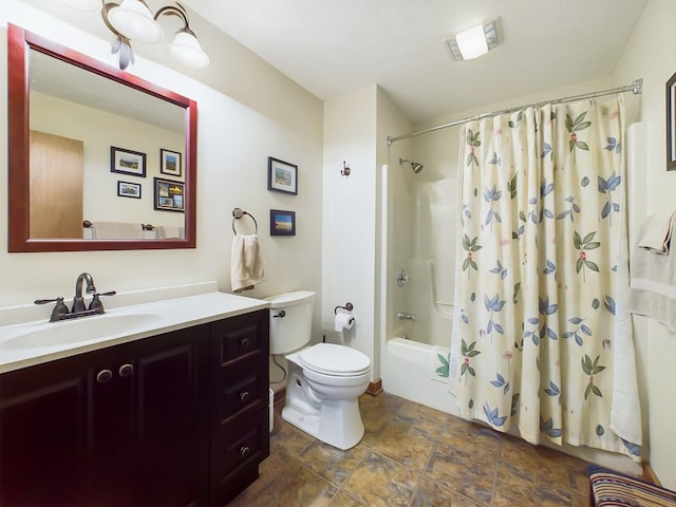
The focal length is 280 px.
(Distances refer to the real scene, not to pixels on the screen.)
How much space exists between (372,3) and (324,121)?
103 centimetres

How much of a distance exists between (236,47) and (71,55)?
893mm

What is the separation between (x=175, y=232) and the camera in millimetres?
1447

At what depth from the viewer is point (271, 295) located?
196 centimetres

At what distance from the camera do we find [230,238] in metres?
1.71

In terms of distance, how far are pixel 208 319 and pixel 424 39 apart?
75.8 inches

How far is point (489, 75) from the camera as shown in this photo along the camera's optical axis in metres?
1.99

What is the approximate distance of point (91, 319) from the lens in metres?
1.08

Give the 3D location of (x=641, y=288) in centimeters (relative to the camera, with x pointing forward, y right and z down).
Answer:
(114, 125, 15)

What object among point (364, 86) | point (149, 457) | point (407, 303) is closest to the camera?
point (149, 457)

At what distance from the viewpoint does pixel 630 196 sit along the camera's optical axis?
4.50 ft

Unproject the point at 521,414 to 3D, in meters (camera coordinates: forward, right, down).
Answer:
(1.56, 1.03, 0.90)

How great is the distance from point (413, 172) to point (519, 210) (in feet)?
4.17

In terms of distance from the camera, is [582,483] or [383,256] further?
[383,256]

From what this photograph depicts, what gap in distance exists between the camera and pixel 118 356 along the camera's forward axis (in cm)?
89

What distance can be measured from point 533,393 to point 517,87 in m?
2.16

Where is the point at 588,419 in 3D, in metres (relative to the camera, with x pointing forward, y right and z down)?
(1.48, 1.34, 0.89)

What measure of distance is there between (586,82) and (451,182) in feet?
3.66

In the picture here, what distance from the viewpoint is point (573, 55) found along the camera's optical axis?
5.78ft

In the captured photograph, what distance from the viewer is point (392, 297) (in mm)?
2279

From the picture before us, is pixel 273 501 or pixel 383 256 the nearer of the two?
pixel 273 501

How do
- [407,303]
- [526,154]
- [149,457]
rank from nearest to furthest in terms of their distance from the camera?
[149,457] < [526,154] < [407,303]
